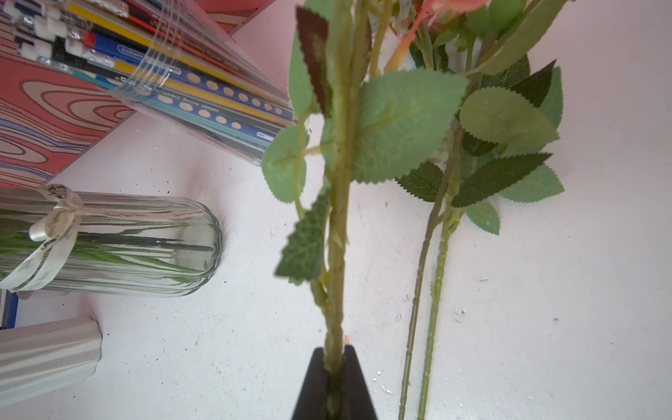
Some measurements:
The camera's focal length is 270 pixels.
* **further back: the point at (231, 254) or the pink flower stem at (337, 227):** the point at (231, 254)
